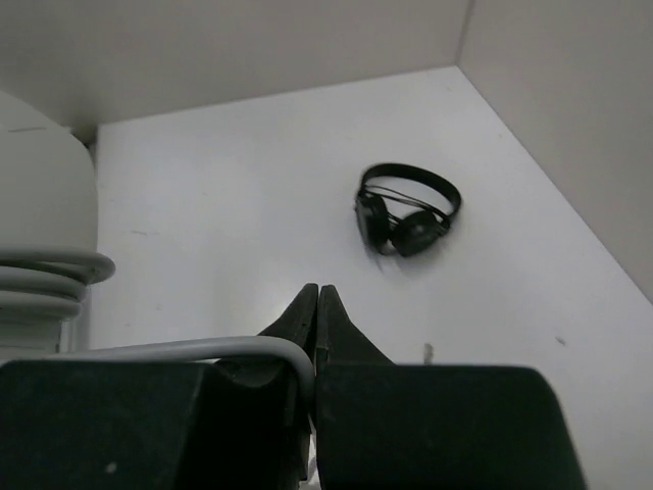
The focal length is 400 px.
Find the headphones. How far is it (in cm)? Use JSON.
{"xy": [411, 234], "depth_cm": 50.5}
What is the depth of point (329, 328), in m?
0.099
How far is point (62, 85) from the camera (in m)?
0.623
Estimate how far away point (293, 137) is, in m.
0.684
